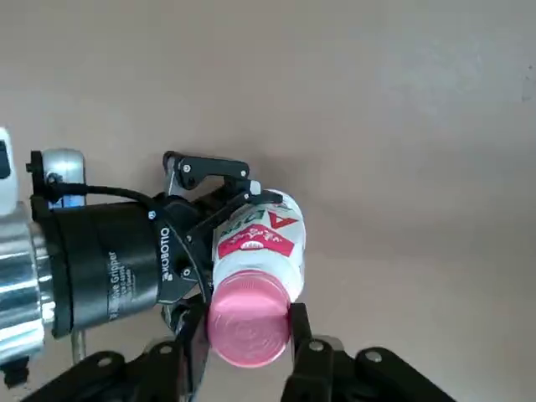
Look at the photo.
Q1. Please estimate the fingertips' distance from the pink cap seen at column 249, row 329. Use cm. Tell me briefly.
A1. roughly 1.0 centimetres

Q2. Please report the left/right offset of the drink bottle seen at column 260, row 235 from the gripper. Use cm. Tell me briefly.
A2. It's 0.3 centimetres right.

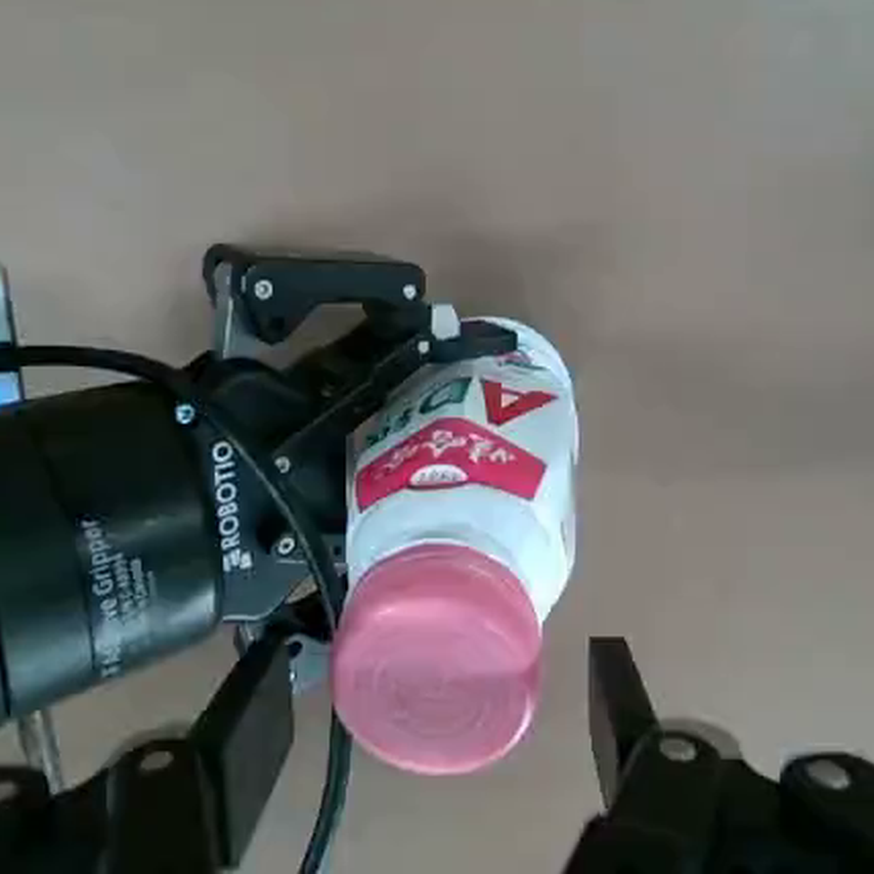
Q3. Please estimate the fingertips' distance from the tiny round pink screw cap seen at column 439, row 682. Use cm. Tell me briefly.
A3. roughly 1.1 centimetres

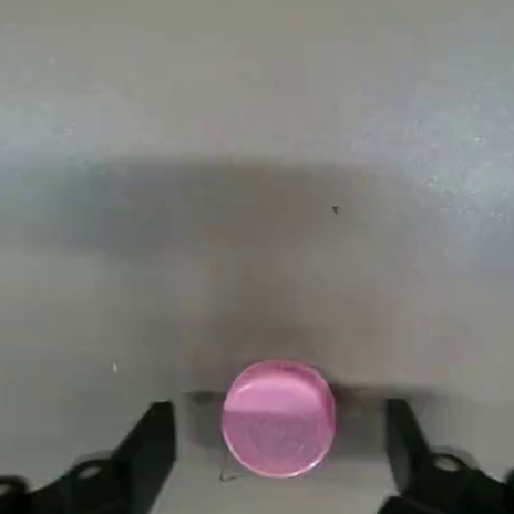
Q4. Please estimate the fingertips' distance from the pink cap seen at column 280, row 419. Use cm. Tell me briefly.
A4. roughly 1.2 centimetres

